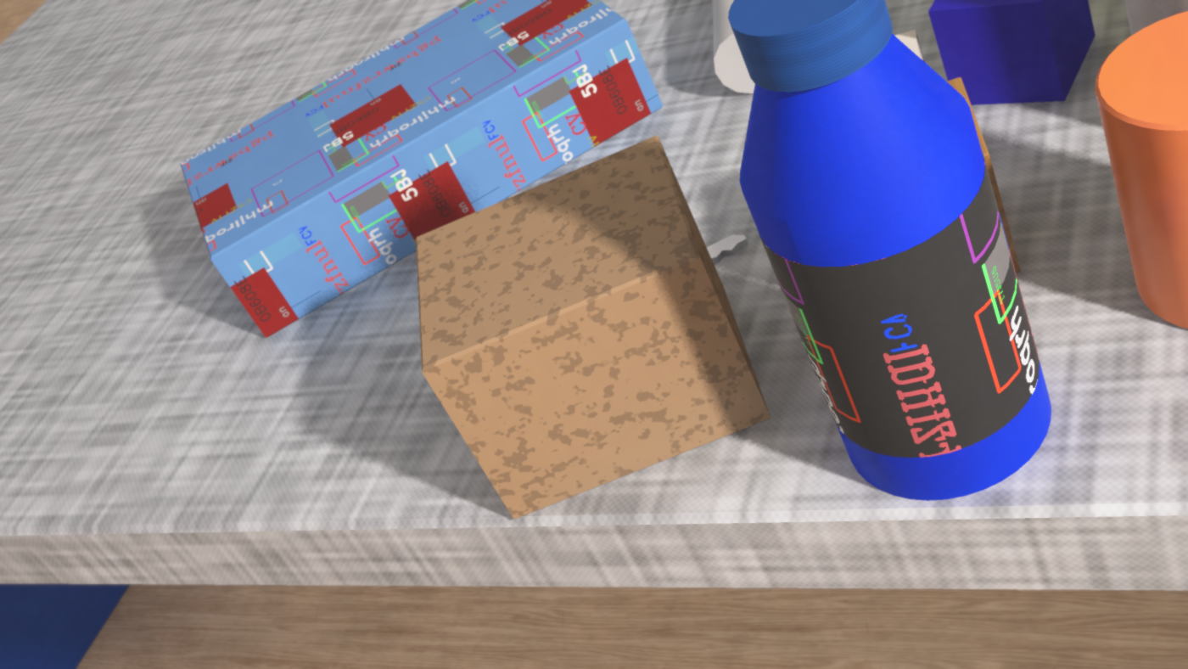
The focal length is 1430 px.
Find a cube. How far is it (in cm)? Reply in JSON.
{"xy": [1012, 47], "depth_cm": 42.8}
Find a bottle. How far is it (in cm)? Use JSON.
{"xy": [888, 249], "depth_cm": 28.9}
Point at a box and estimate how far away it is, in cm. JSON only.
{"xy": [411, 146], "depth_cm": 49.6}
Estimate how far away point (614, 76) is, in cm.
51.1
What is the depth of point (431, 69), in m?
0.535
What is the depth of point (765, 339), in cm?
40.3
